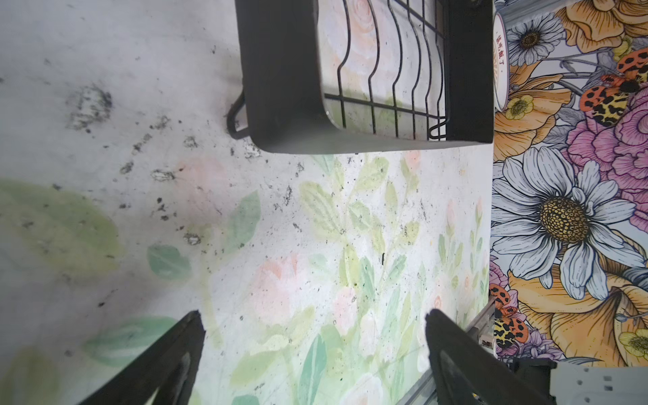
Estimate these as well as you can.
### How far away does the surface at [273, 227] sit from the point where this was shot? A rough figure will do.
I'd say 15 centimeters.

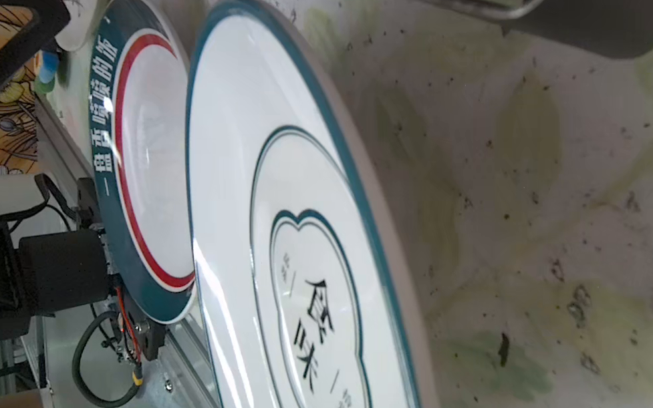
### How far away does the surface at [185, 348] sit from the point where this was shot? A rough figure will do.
I'd say 38 centimeters.

